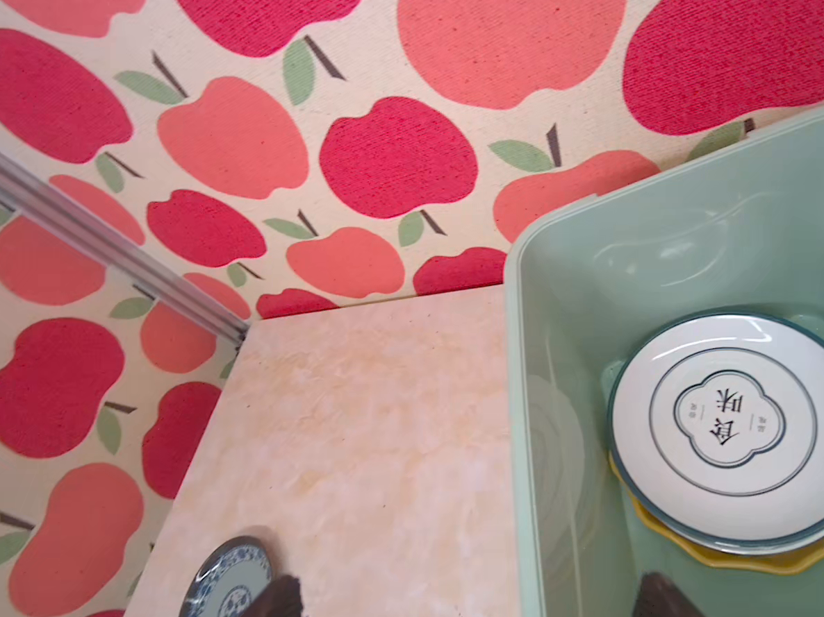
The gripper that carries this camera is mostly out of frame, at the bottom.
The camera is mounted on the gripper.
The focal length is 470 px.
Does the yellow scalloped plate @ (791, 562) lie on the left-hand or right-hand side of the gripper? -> Right
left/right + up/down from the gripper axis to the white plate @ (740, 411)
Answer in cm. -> Right: 21.9cm / down: 13.0cm
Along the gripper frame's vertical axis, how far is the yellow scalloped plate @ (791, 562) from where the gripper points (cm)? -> Down: 18.9cm
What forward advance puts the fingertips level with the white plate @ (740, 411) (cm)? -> 23.8cm
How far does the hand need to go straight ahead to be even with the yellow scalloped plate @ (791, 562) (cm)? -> 15.7cm
